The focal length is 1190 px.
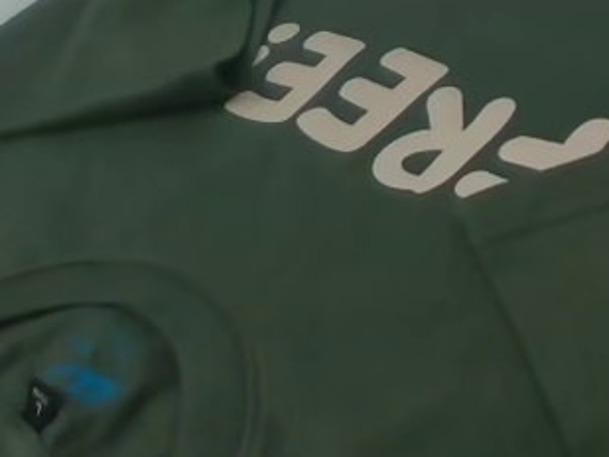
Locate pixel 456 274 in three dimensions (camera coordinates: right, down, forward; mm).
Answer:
(44, 13, 350)

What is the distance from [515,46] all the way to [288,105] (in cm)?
8.5

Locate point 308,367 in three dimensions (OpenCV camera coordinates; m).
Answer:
(0.001, 0.040, 0.343)

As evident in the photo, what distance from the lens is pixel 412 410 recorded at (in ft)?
1.05

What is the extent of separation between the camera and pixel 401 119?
0.41 meters

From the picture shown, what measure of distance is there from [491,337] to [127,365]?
0.370 ft

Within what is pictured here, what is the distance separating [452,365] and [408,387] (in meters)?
0.01

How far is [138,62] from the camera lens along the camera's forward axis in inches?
19.95

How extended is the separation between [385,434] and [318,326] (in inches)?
1.93

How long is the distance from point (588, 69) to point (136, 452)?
19.2 centimetres

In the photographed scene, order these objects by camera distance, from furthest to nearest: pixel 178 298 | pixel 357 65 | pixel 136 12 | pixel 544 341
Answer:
pixel 136 12
pixel 357 65
pixel 178 298
pixel 544 341

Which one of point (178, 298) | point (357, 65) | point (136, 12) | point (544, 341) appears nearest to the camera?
point (544, 341)

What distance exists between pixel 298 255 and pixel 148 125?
4.61 inches

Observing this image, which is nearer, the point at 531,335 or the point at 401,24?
the point at 531,335

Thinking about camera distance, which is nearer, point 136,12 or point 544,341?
point 544,341

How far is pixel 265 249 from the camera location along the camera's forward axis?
1.276 ft

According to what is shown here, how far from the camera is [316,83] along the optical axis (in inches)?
17.71

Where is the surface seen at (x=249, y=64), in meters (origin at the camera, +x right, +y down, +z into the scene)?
(-0.022, -0.066, 0.477)

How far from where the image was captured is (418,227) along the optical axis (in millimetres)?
371

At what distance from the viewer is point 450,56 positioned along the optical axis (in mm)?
433

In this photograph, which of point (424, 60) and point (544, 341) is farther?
point (424, 60)

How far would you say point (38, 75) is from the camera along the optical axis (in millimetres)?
526

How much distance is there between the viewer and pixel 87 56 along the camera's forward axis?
525 millimetres
